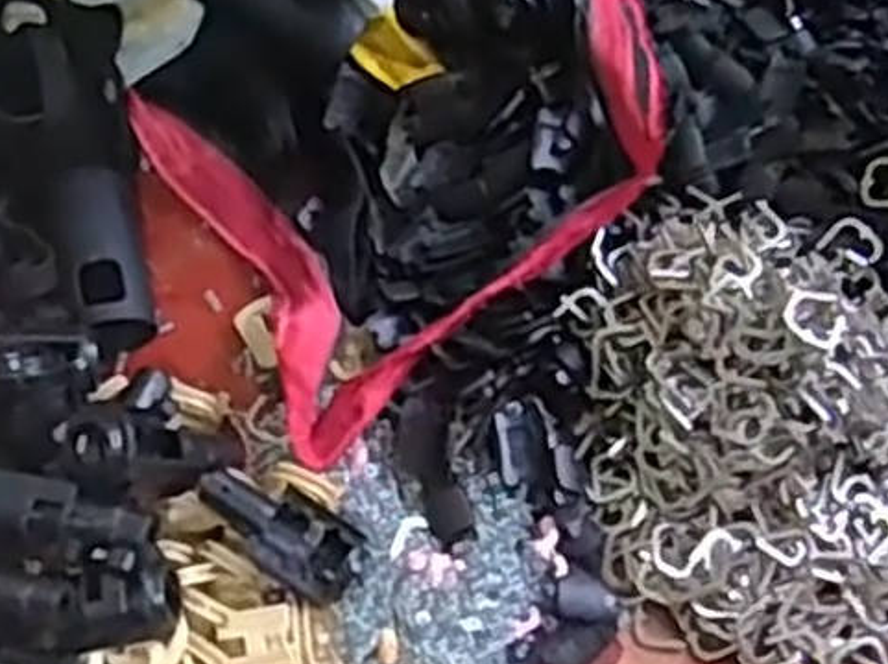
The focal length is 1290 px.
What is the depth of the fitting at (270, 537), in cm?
40.0
